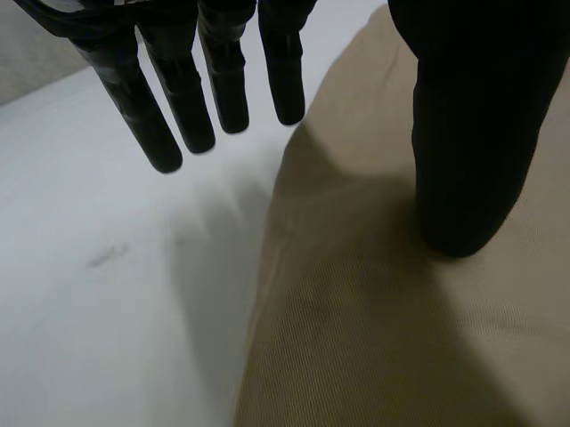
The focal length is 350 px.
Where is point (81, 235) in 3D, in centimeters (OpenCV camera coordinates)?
(-14.1, 1.3, 24.0)

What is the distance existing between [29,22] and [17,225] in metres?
0.482

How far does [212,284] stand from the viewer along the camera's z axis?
17.9 centimetres

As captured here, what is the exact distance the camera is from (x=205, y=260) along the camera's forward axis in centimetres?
19.2

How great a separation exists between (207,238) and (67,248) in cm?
10.6

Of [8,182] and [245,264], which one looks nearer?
[245,264]

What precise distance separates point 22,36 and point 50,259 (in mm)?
557

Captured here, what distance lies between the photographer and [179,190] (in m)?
0.246

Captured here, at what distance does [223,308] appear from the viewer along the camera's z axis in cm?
16.8

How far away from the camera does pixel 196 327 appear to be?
0.537ft

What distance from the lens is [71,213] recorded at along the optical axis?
0.268 m

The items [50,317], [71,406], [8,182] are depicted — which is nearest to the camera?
[71,406]

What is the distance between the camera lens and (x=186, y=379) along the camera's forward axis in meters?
0.148

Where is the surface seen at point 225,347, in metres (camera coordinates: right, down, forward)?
(-0.027, 0.058, 0.154)

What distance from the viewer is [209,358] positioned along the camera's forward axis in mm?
152

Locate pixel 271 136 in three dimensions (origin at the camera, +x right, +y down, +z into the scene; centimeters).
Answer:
(-1.1, -6.2, 27.2)

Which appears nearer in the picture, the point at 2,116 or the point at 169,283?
the point at 169,283

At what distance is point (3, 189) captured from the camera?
34.3cm

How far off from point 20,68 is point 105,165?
0.468 meters

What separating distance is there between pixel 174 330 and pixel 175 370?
20 mm

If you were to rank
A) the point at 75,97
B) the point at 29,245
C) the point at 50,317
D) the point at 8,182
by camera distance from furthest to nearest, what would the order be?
the point at 75,97, the point at 8,182, the point at 29,245, the point at 50,317

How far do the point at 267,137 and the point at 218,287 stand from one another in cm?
13.7

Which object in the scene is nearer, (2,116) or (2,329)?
(2,329)
